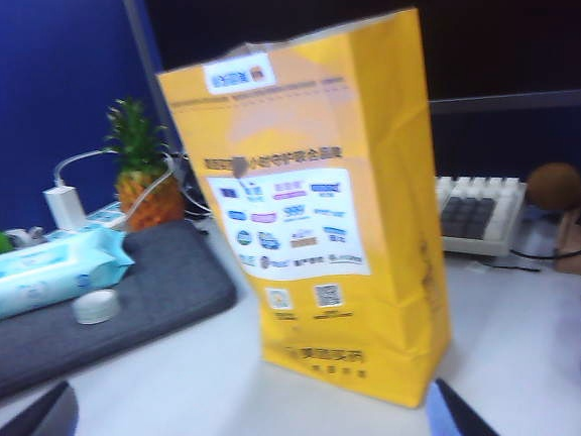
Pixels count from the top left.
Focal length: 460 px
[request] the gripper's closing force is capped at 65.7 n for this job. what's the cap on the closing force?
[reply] the closing force is capped at 65.7 n.
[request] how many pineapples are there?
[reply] just one
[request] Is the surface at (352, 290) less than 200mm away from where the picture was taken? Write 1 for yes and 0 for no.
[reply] 0
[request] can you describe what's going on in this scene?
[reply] a tall yellow paper bag printed with logos and chinese text stands on a pale desk. to the left there's a dark grey mat with a light blue soft pack and a small white round item, with a pineapple behind it. a white and grey keyboard is behind the bag on the right, and the edges of the gripper show at the bottom.
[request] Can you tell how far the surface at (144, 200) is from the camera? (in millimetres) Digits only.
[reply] 754
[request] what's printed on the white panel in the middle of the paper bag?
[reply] rows of small colourful logos
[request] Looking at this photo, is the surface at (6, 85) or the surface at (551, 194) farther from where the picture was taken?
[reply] surface at (6, 85)
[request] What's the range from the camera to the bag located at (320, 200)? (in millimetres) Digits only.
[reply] 309
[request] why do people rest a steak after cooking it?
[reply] so it keeps more of its juices
